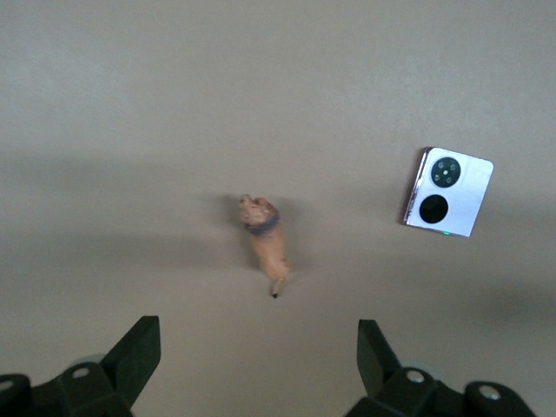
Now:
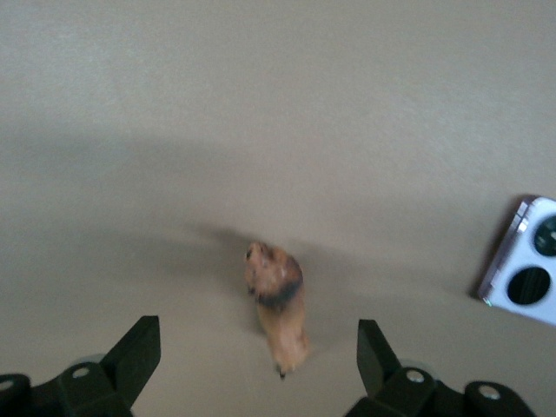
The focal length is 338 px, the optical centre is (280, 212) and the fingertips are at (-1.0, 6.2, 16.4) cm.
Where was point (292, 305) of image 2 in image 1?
[274, 234]
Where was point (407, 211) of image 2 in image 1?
[347, 167]
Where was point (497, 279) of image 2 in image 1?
[413, 207]
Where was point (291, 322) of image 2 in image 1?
[275, 248]
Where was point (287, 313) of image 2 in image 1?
[272, 240]
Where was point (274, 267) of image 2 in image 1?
[259, 207]
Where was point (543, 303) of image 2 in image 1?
[444, 220]
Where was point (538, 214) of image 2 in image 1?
[432, 159]
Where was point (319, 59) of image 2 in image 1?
[273, 68]
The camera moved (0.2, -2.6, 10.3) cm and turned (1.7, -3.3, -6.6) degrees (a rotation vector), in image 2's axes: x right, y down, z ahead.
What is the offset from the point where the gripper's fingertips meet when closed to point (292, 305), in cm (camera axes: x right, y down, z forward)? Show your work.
Same point in image 1: (274, 234)
Lens distortion: small
Corrected for the turn = (274, 234) rotated by (-1.7, 3.3, 6.6) degrees = (290, 244)
Parallax in y = 244 - 305 = -61 px
Pixels from centre = 244 - 212 = 32 px
Depth = (focal length × move down - pixels from centre × move ahead) / parallax = (338 × (-2.6) - 32 × 10.3) / (-61) = (-878.8 - 329.6) / (-61) = -1208.4 / (-61) = 19.8 cm
Right of the camera = (x - centre x) × depth / focal length = (292 - 280) × 19.8 / 338 = 0.7 cm
Down from the camera = (y - centre y) × depth / focal length = (305 - 212) × 19.8 / 338 = 5.4 cm
From the fingertips = (right, down, depth) - fingertips = (0.7, 5.4, 19.8) - (-1.0, 6.2, 16.4) = (1.7, -0.8, 3.4) cm
Would closing now pinch that exact spot? no
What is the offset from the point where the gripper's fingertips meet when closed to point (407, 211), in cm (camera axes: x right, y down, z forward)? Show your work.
Same point in image 1: (347, 167)
Lens distortion: small
Corrected for the turn = (347, 167) rotated by (-1.7, 3.3, 6.6) degrees = (371, 186)
Parallax in x = 371 - 407 = -36 px
Pixels from centre = 371 - 280 = 91 px
Depth = (focal length × move right - pixels from centre × move ahead) / parallax = (338 × 0.2 - 91 × 10.3) / (-36) = (67.6 - 937.3) / (-36) = -869.7 / (-36) = 24.2 cm
Right of the camera = (x - centre x) × depth / focal length = (407 - 280) × 24.2 / 338 = 9.1 cm
Down from the camera = (y - centre y) × depth / focal length = (211 - 212) × 24.2 / 338 = -0.1 cm
From the fingertips = (right, down, depth) - fingertips = (9.1, -0.1, 24.2) - (-1.0, 6.2, 16.4) = (10.1, -6.3, 7.8) cm
Would closing now pinch that exact spot? no
